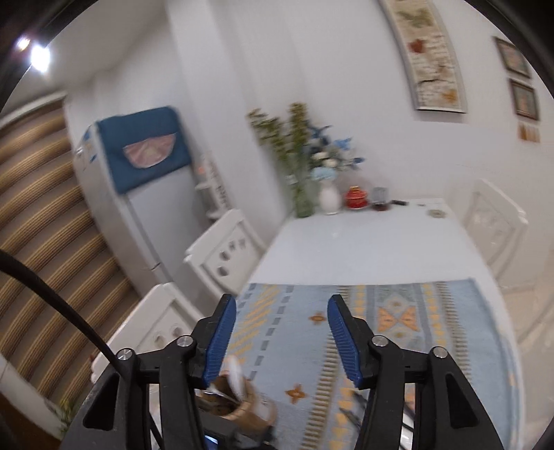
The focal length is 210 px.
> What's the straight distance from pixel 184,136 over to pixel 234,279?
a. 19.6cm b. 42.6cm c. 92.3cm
c. 92.3cm
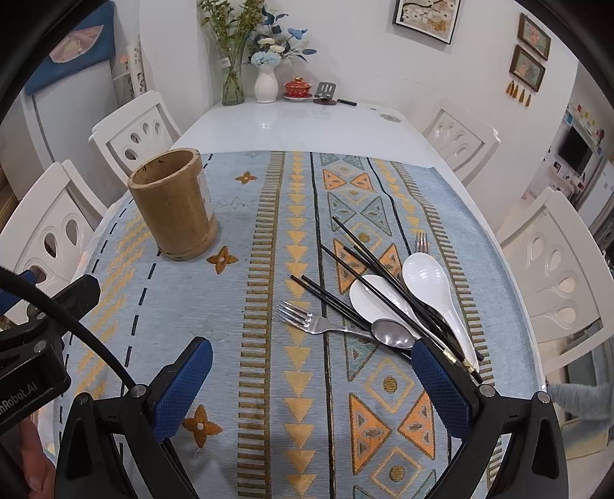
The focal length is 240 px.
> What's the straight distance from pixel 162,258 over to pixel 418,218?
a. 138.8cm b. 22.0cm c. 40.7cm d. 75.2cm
c. 40.7cm
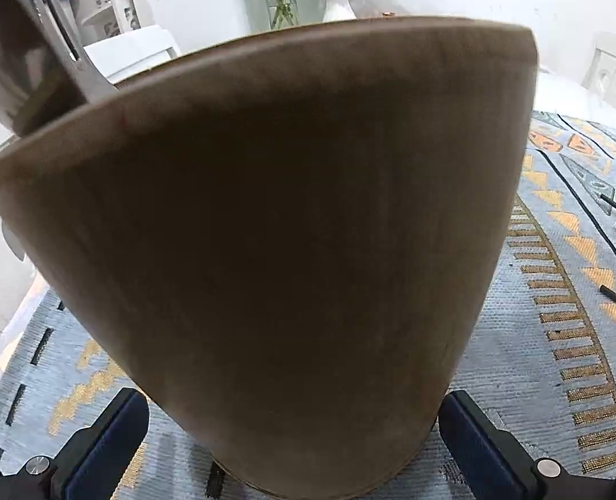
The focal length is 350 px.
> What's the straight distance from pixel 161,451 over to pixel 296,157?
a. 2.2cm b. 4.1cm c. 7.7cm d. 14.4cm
d. 14.4cm
